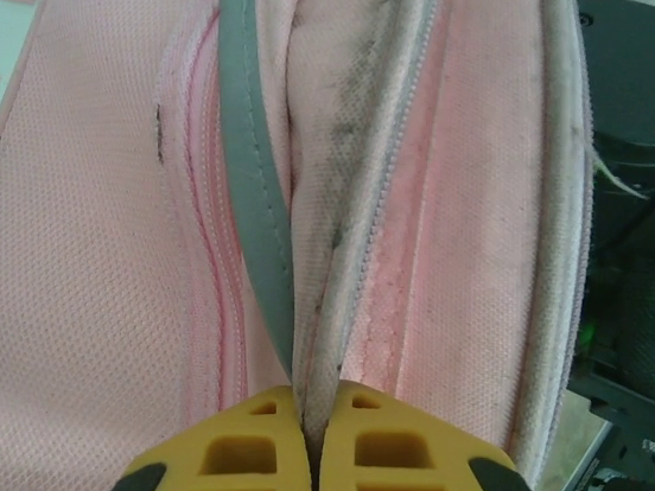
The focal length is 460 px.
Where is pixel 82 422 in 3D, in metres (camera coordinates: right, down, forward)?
(-0.066, 0.048, 0.122)

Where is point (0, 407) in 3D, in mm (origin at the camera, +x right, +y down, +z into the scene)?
(-89, 44, 122)

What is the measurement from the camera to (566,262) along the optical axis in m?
0.092

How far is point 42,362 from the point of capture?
0.402ft

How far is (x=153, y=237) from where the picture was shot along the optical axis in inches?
5.11

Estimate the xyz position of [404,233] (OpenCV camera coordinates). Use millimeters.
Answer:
(16, -3, 100)

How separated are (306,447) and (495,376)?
4.2 centimetres

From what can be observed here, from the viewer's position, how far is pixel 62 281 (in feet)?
0.413

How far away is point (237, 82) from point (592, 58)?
3.72 inches

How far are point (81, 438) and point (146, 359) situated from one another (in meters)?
0.027

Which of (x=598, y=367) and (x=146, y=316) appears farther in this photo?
(x=598, y=367)

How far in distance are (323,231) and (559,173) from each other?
49 mm

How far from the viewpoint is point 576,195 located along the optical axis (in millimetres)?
93

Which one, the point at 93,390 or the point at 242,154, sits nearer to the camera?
the point at 242,154

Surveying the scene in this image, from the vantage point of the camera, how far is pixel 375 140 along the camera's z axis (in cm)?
8.4

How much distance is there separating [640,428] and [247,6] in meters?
0.190

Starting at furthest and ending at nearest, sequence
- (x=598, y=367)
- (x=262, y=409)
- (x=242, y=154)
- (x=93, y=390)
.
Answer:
1. (x=598, y=367)
2. (x=93, y=390)
3. (x=242, y=154)
4. (x=262, y=409)

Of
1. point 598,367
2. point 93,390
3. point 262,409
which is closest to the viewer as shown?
point 262,409

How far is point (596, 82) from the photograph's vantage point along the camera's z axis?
0.390ft

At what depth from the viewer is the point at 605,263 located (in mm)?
157

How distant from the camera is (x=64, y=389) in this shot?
0.403ft

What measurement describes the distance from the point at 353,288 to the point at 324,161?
0.025m
